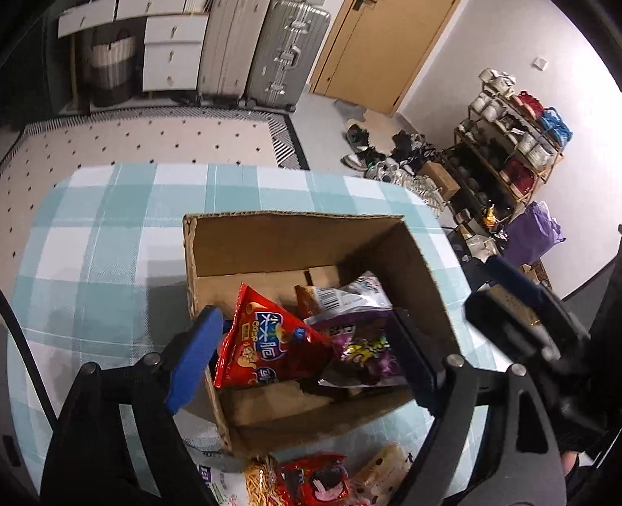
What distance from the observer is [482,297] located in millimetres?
92

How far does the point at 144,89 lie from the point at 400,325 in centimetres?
166.8

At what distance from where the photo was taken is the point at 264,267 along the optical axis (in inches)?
9.52

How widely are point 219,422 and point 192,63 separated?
5.072 ft

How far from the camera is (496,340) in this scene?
0.272ft

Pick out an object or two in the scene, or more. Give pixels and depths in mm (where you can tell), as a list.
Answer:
- purple snack bag (362,348): 167 mm
- white-backed packet (350,297): 209 mm
- open cardboard box (294,237): 205 mm
- shoe rack (509,145)
- red crisp bag (266,344): 151 mm
- table (111,233): 213 mm

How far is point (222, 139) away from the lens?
3.449 ft

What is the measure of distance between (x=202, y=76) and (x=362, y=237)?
4.706ft

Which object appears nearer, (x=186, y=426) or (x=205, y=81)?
(x=186, y=426)

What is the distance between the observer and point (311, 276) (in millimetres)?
267

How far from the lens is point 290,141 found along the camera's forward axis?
1219mm

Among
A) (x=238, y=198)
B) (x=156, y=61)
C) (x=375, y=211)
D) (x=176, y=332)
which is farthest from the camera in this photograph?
(x=156, y=61)

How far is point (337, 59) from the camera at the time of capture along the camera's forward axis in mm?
1531

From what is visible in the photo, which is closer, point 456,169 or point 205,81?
point 205,81

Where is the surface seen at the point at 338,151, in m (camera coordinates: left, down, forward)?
(-0.161, -0.578, 1.322)

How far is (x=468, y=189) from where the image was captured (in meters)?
1.308

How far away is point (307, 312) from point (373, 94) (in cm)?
233.8

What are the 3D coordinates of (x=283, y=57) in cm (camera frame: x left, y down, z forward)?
(14.8, -109.2, 104.9)
